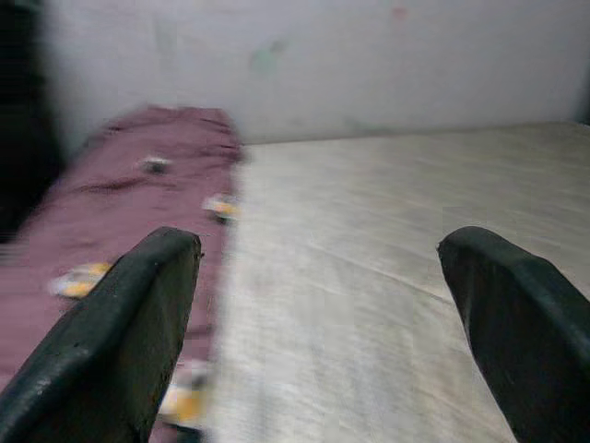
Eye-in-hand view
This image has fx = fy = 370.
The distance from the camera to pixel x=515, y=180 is 0.985m.
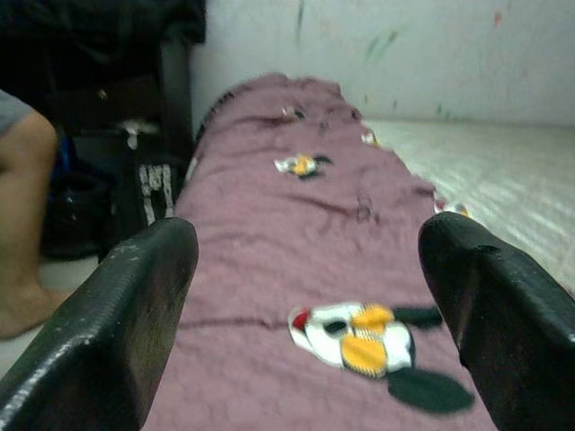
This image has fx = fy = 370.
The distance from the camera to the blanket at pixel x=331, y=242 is 0.465m.
